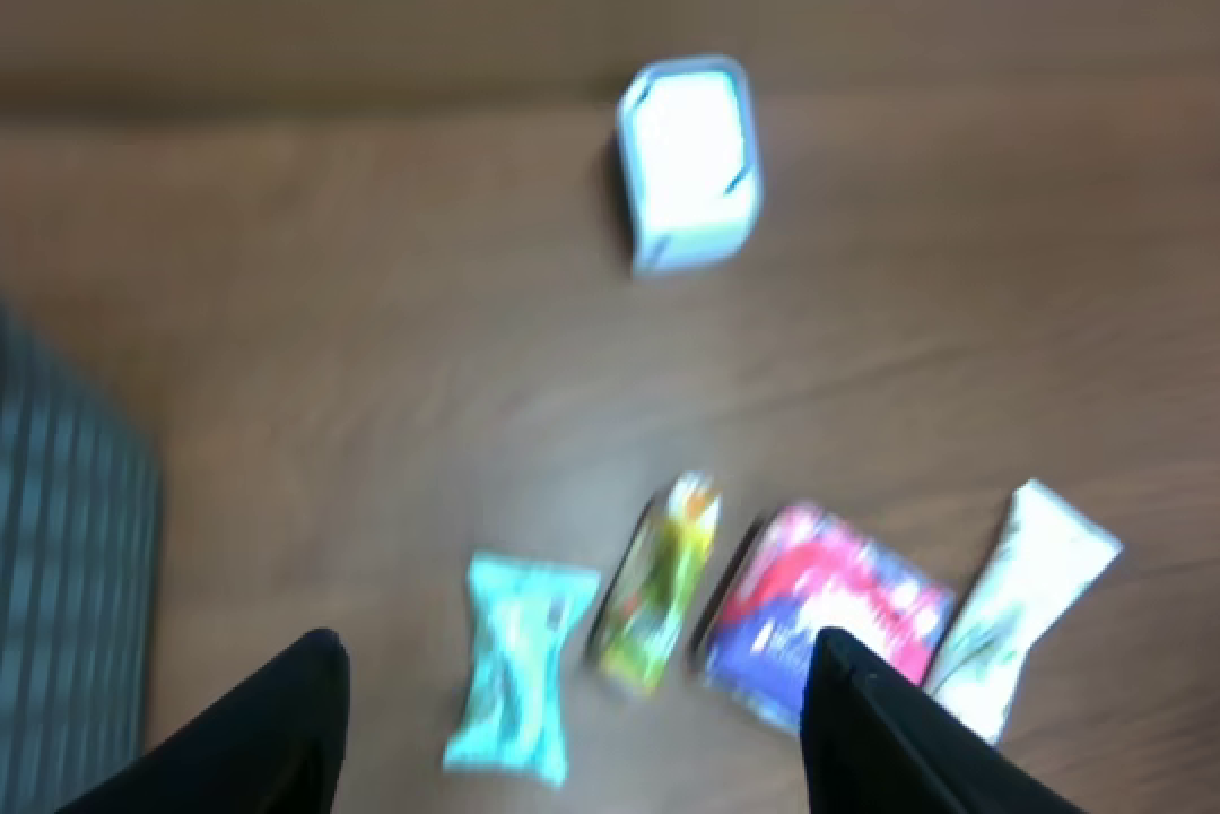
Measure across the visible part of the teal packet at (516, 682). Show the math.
Actual span ≈ 12.7 cm
Edge pixels: (503, 769), (536, 564)
Span in pixels = √((536 - 503)² + (769 - 564)²) = 208 px
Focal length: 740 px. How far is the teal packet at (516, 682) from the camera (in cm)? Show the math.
Depth = focal length × actual span / span in pixels = 740 × 12.7 / 208 = 45.2 cm
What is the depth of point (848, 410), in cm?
56.5
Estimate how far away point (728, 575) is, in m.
0.522
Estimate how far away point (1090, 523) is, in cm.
55.5
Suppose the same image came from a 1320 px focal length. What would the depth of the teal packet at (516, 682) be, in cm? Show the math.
Depth = focal length × actual span / span in pixels = 1320 × 12.7 / 208 = 80.6 cm
